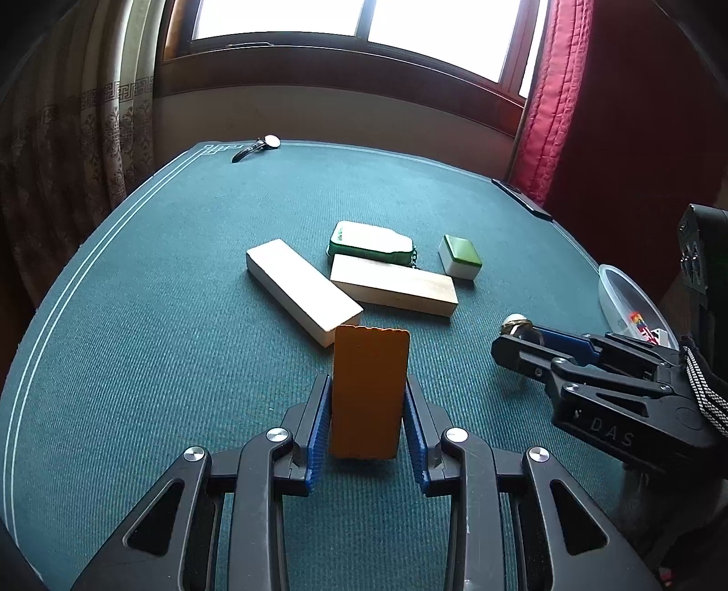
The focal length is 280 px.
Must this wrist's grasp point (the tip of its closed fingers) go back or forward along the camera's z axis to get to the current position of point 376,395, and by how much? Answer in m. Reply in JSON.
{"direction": "back", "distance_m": 0.018}

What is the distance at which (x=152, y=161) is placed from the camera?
53.8 centimetres

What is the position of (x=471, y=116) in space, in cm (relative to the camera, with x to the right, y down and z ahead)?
(29.8, -53.8, 61.0)

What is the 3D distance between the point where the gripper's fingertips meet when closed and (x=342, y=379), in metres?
0.022

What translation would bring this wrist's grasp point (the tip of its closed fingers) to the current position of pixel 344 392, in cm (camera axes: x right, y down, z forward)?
(-0.8, -0.1, -1.9)

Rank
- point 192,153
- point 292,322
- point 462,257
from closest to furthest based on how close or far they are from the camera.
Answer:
1. point 292,322
2. point 462,257
3. point 192,153

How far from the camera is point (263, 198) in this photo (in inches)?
10.95

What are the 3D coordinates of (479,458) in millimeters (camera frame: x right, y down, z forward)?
(33, 43, 67)

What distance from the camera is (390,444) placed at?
0.371ft

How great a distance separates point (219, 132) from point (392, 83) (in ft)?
1.523

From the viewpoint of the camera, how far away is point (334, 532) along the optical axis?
0.306 feet

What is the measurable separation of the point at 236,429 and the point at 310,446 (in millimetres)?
63

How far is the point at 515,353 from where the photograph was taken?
0.151 metres

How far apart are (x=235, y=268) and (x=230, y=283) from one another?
1.7 centimetres

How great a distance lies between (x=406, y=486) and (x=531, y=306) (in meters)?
0.206

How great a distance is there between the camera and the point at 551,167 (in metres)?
0.501

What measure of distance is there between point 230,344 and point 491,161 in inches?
33.67

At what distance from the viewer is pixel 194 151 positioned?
1.298 ft

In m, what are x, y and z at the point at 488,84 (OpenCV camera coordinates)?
(0.394, -0.715, 0.614)

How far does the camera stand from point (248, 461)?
0.213 ft

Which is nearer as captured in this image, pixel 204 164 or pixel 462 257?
pixel 462 257

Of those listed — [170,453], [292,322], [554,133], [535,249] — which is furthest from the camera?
[554,133]

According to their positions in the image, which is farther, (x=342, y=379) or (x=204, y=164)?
(x=204, y=164)

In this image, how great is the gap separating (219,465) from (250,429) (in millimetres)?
55

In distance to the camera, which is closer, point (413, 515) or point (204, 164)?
point (413, 515)

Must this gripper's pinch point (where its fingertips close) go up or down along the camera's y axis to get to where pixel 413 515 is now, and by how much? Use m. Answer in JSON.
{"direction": "down", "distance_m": 0.062}

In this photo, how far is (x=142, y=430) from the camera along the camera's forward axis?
0.100 metres
